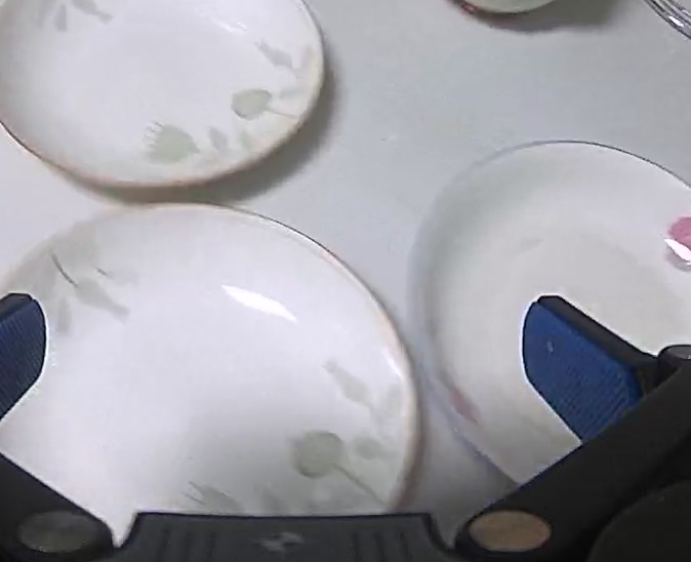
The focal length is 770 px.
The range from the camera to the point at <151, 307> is 34.0 centimetres.
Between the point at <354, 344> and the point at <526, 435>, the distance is 9.1 centimetres.
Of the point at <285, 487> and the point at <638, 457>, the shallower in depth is the point at <638, 457>.
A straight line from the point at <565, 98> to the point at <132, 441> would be 32.5 centimetres long.
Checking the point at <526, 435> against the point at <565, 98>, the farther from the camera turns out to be the point at <565, 98>.
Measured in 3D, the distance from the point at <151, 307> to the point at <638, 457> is 28.7 centimetres.
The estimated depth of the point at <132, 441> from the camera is 31.6 centimetres.
